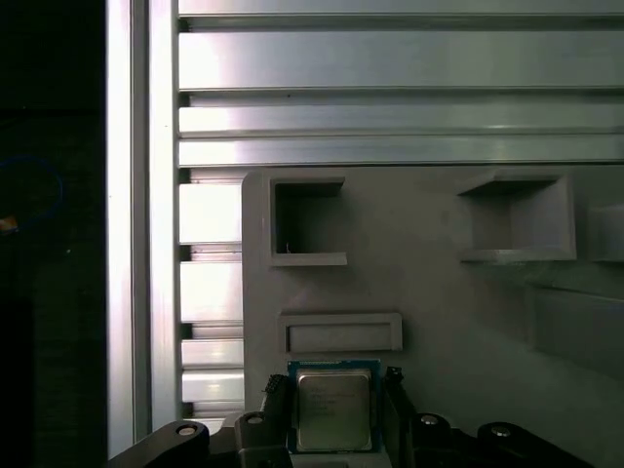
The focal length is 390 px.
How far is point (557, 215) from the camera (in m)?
0.16
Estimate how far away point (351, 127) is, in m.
0.20
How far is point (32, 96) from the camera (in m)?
1.05
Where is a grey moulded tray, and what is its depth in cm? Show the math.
Position in the image: (521, 209)
Edge pixels: (470, 216), (573, 212)
Size in the image = sqrt((573 - 470)^2 + (216 - 212)^2) = 103 px
Real size ≈ 4.7 cm
Distance from the camera = focal length * real size / size in the image = 390 * 4.7 / 103 = 17.8 cm
